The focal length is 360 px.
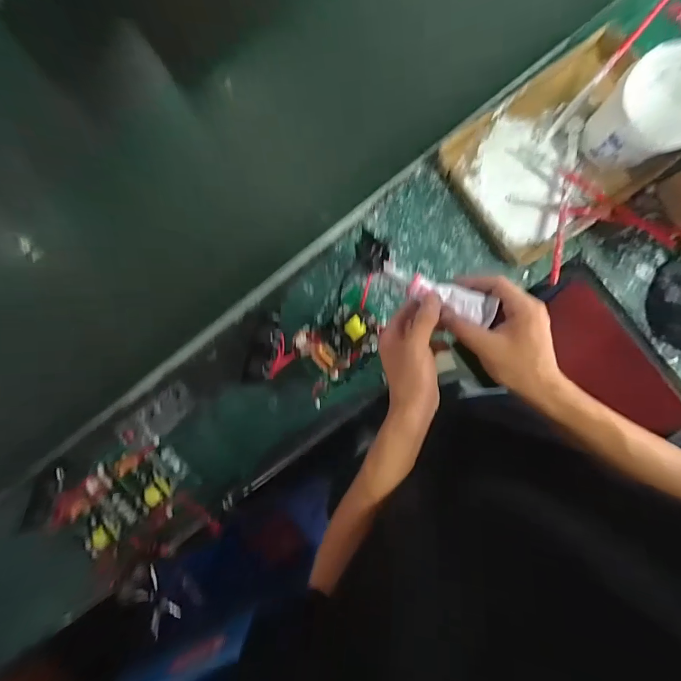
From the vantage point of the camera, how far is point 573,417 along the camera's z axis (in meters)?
0.33

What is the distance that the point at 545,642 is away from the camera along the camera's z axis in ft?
0.94

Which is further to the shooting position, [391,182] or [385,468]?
[391,182]

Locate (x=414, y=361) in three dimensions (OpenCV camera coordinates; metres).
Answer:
(0.073, 0.021, 0.353)

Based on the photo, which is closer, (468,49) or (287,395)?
(287,395)

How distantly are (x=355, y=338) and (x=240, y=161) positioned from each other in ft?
1.93

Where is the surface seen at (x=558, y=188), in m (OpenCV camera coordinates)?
(0.357, -0.248, 0.588)

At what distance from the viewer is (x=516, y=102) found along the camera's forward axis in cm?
61.6

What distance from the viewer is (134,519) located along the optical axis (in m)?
0.69

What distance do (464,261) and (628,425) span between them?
0.36m

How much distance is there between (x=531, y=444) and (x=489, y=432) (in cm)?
3.7

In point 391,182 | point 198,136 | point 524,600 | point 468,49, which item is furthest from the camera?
point 468,49

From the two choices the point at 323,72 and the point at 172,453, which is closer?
the point at 172,453

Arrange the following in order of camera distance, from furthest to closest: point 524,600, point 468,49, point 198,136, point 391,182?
point 468,49
point 198,136
point 391,182
point 524,600

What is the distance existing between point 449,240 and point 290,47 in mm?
694

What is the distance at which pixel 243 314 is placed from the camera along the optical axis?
656 millimetres

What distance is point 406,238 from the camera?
0.63 meters

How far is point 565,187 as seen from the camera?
579 millimetres

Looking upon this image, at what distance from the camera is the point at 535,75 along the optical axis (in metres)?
0.59

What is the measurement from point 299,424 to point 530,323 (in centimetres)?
44.9

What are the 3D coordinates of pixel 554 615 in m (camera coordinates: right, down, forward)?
(0.172, 0.222, 0.290)

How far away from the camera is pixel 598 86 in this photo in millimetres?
582

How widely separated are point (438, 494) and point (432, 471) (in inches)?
0.85
